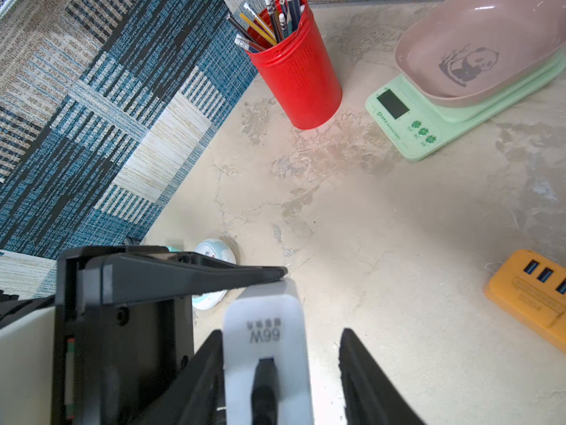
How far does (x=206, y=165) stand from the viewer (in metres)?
0.566

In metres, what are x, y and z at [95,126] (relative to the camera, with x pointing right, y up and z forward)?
(-0.391, 0.167, 0.494)

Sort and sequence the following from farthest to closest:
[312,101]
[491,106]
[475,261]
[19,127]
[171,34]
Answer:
[171,34], [19,127], [312,101], [491,106], [475,261]

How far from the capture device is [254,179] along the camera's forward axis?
1.541ft

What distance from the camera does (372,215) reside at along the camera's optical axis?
327 millimetres

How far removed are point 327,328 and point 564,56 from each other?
38.6 cm

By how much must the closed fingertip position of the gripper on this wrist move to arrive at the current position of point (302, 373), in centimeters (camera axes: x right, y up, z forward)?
(0.6, 0.0, -1.6)

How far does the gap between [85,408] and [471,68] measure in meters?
0.439

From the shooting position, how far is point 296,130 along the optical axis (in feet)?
1.507

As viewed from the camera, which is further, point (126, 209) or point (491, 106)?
point (126, 209)

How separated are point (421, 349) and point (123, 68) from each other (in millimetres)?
660

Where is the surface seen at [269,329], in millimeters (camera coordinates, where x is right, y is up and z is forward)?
(-4, -37, 81)

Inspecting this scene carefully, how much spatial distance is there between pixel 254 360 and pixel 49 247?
2.270ft

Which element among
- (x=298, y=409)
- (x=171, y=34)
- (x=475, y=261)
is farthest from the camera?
(x=171, y=34)

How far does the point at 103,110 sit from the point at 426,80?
590 mm

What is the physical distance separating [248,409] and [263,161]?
425mm

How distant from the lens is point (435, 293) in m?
0.262

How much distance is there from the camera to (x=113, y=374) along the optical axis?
0.345 feet

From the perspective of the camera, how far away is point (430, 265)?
0.900 ft

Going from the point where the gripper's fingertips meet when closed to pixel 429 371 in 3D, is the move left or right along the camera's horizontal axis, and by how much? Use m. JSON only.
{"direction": "right", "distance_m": 0.149}

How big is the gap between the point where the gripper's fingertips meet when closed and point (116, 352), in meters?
0.077

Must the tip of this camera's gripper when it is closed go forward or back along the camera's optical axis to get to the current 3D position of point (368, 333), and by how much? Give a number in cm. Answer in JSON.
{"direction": "forward", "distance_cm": 18.6}

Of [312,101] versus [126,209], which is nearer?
[312,101]

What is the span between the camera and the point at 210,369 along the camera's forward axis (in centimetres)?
8.0

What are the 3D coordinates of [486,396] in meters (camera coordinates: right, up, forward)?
(0.185, -0.156, 0.218)

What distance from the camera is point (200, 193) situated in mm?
540

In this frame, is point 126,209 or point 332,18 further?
point 126,209
